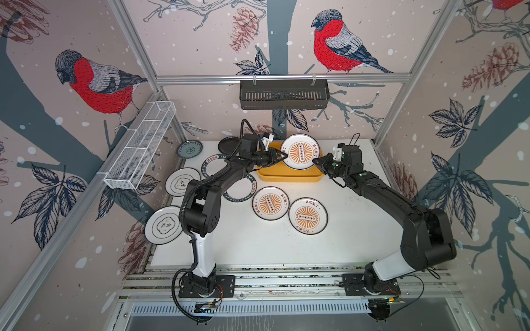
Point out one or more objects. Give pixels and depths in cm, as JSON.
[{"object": "black hanging basket", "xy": [262, 96], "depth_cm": 107.5}, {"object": "small teal patterned plate", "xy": [190, 148], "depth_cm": 120.3}, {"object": "horizontal aluminium rail", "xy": [242, 77], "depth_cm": 96.6}]
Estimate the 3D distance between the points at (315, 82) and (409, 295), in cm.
91.9
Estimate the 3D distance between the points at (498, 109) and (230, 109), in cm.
102.9
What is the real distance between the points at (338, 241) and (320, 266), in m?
0.131
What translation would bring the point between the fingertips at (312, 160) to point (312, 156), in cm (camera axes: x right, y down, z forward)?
0.0, -1.7, 0.7
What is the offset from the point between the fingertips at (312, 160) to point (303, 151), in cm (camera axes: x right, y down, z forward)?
-3.7, -4.0, 2.7
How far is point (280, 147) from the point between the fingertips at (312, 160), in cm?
15.4
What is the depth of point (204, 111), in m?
1.107
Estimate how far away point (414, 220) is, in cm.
44.7
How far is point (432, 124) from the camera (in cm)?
81.3
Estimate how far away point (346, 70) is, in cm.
94.2
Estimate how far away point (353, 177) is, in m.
0.654
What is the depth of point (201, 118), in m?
1.130
